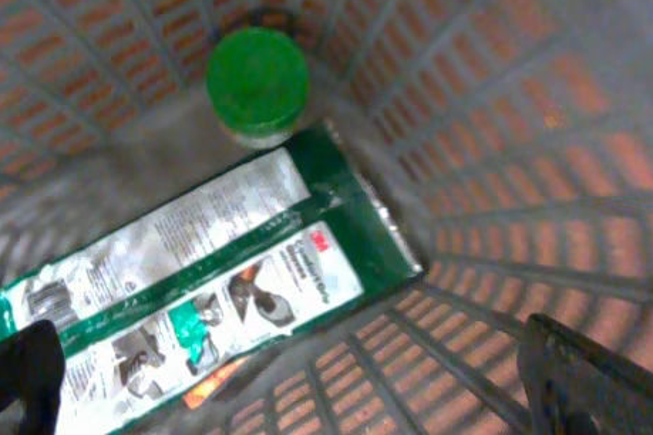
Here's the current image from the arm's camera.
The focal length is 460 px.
You're trying to reach the green lid. Move left or right?
Answer: left
Give the along-axis distance from the fingertip plane to the green lid.
Answer: 239mm
